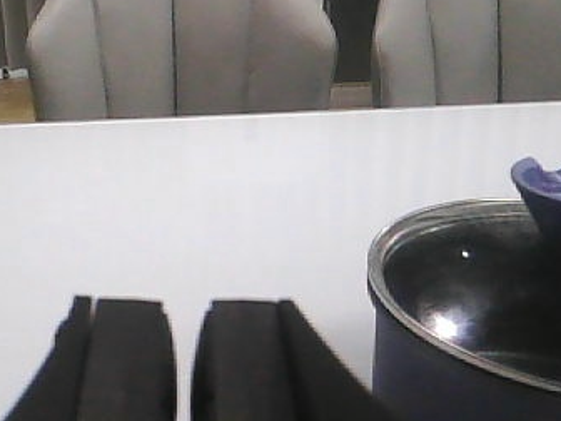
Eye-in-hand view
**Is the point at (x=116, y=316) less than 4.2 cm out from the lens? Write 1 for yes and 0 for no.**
0

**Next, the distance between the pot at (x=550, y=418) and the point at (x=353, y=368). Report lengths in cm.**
roughly 17.0 cm

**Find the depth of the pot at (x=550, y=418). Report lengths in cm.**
Somewhere near 30.5 cm.

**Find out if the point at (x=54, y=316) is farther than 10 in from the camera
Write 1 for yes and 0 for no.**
1

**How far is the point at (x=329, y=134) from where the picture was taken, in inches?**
Looks like 33.1 in.

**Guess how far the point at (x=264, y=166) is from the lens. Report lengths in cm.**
Looks like 75.3 cm.

